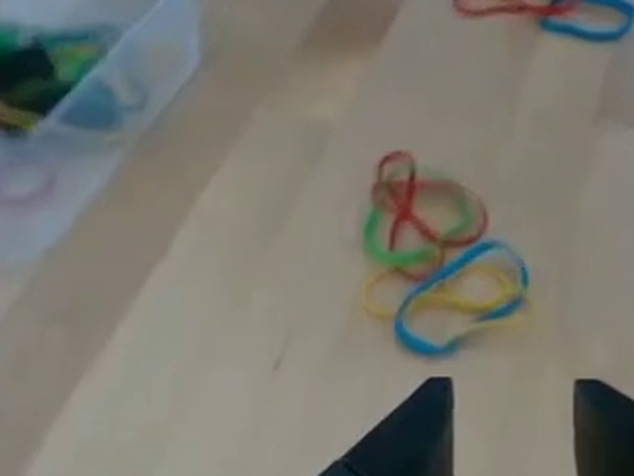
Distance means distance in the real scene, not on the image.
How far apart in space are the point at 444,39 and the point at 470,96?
5.4 centimetres

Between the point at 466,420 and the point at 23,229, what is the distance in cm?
22.8

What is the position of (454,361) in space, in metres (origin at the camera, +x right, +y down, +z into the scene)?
(0.061, 0.055, 0.283)

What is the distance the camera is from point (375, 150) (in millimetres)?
364

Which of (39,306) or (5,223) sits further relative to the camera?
(5,223)

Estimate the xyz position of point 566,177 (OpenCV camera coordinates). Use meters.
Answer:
(0.136, -0.034, 0.346)

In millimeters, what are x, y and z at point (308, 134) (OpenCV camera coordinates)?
(-3, -56, 374)

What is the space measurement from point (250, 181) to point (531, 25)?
22.0cm

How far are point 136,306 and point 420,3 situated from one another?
0.899 feet

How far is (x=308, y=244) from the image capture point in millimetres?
328

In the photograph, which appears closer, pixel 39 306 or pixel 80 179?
pixel 39 306

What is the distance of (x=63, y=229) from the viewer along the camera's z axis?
341mm

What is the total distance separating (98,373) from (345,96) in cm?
20.3

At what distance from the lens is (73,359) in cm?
29.7

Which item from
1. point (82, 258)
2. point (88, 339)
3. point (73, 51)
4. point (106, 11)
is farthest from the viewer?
point (106, 11)

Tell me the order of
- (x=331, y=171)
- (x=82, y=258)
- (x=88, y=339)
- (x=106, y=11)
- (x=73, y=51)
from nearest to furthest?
(x=88, y=339) → (x=82, y=258) → (x=331, y=171) → (x=73, y=51) → (x=106, y=11)

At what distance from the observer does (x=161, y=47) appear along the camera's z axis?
0.37 metres

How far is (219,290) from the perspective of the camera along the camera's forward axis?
314 mm

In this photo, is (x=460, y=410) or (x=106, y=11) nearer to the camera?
(x=460, y=410)

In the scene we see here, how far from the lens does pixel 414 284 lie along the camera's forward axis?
30.9cm

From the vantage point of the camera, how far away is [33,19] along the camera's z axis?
1.450 ft

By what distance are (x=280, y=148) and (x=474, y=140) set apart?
10.7 centimetres

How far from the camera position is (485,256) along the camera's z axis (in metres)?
0.32
